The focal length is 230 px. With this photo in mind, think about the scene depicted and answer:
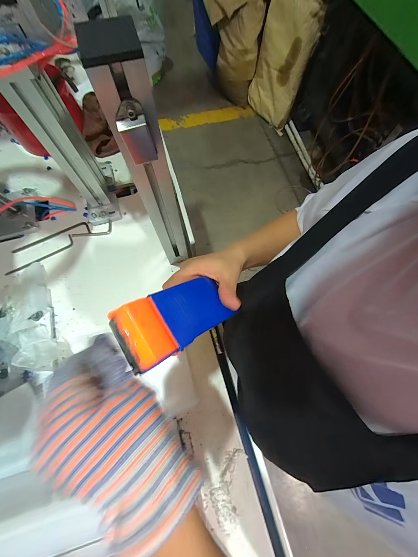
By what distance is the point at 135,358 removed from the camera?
0.191 meters

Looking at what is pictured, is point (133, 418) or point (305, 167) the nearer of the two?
point (133, 418)

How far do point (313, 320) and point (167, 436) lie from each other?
6.72 inches

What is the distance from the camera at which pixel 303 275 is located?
0.255m

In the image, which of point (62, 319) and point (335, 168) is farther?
point (335, 168)

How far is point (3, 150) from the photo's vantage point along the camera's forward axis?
1.810ft

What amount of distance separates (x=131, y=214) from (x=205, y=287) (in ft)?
1.071

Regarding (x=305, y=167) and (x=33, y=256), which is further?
(x=305, y=167)

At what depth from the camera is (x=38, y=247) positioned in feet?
1.569

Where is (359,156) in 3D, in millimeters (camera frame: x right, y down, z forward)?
(809, -659, 1212)

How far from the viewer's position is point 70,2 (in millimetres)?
513

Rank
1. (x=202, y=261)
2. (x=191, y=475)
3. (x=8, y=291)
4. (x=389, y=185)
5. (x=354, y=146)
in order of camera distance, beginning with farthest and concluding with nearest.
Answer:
1. (x=354, y=146)
2. (x=8, y=291)
3. (x=202, y=261)
4. (x=389, y=185)
5. (x=191, y=475)

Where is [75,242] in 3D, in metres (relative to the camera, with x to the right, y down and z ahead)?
(-0.280, -0.077, 0.485)

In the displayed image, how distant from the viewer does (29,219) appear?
48.7 cm

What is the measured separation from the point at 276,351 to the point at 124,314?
170mm

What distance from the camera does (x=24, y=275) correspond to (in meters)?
0.441

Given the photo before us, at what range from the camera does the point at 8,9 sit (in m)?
0.226

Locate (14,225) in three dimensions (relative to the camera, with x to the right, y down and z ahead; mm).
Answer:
(-405, -111, 482)

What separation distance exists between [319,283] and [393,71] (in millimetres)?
1330

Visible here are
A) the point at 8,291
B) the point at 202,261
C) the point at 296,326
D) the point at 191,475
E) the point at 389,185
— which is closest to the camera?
the point at 191,475

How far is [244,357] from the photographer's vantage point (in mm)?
315

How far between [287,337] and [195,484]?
0.516ft

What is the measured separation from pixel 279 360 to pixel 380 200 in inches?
7.35
